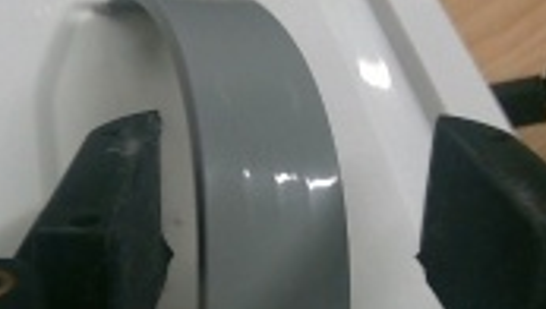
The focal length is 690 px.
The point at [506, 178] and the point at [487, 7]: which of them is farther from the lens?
the point at [487, 7]
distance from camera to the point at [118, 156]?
3.6 inches
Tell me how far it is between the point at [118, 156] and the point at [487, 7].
14.5 inches
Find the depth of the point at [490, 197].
3.4 inches
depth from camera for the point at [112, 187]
3.2 inches
